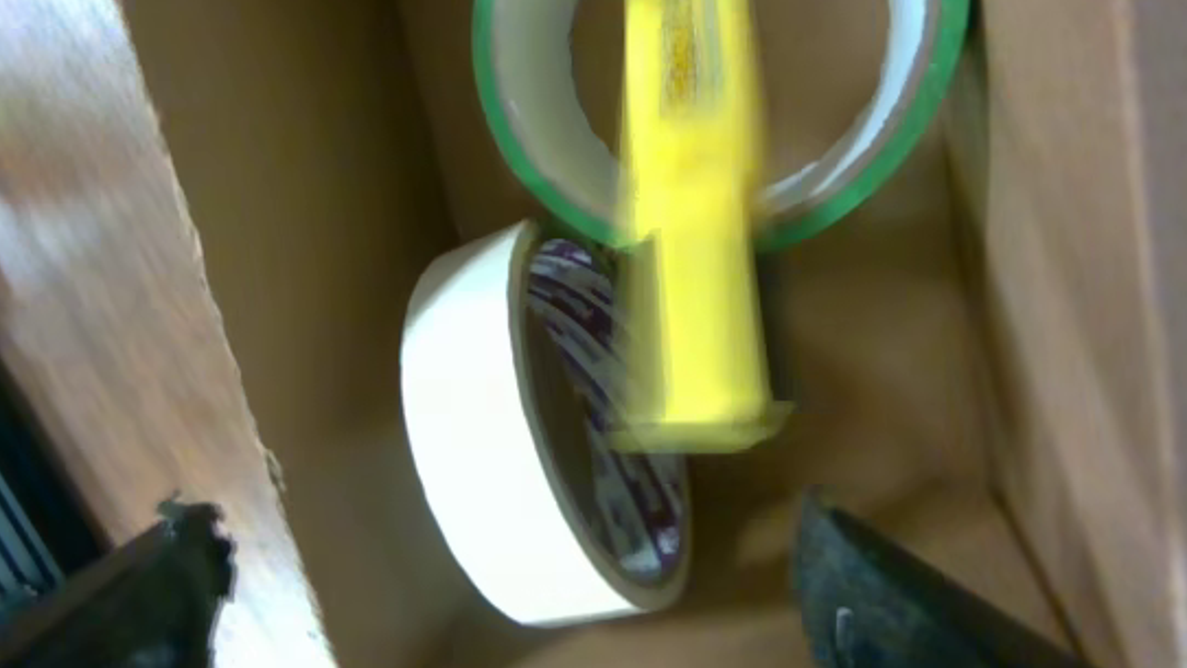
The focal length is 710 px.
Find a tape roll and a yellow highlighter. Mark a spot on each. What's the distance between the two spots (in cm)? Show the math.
Tape roll: at (561, 515), depth ~ 12.4 cm
Yellow highlighter: at (704, 410), depth ~ 11.6 cm
Offset across the image ~ 3.0 cm
Depth offset = 12.4 - 11.6 = 0.8 cm
Straight-line distance = sqrt(offset across the image**2 + depth offset**2) = sqrt(3.0**2 + 0.8**2) = 3.1 cm
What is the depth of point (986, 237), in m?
0.143
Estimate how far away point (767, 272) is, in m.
0.187
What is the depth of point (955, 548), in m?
0.159
